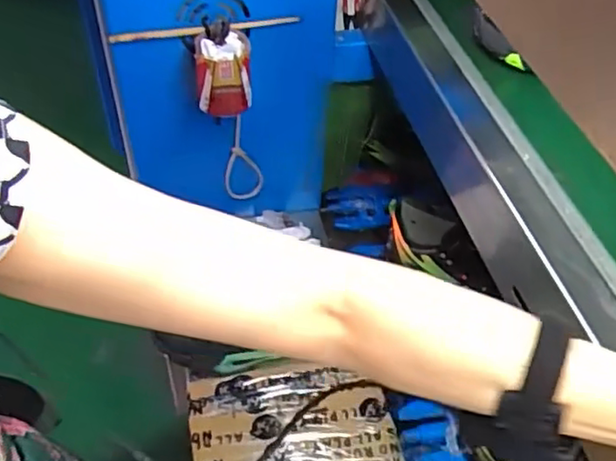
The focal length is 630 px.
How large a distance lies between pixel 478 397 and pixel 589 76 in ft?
1.339

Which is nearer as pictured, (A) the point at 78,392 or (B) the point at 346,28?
(B) the point at 346,28

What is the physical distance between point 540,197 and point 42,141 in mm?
392

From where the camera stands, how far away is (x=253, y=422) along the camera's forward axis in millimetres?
778

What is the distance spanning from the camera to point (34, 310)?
1.429 meters

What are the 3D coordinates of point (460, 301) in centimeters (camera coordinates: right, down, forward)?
(8.8, 4.1, 36.7)

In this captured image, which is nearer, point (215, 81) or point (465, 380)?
point (465, 380)

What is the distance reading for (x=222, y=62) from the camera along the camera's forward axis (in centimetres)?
73.5

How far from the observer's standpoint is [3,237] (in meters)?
0.266

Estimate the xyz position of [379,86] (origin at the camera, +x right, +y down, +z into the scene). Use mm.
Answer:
(105, -211, 918)

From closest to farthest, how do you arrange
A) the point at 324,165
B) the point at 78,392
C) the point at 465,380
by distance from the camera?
the point at 465,380, the point at 324,165, the point at 78,392

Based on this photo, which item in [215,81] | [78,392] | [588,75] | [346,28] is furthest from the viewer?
[78,392]

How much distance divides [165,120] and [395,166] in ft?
1.414

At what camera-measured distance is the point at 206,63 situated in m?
0.730

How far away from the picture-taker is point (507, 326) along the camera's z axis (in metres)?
0.355

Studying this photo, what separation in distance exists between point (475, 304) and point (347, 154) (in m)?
0.692

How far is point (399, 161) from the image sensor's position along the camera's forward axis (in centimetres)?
110.7

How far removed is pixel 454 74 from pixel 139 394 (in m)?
1.046

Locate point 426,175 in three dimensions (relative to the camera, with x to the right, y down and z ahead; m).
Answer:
(0.208, -0.096, 1.106)

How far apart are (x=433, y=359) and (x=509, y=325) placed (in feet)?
0.155

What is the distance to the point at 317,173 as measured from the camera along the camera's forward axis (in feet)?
3.523

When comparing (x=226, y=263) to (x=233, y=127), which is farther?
(x=233, y=127)

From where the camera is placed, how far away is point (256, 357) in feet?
2.671
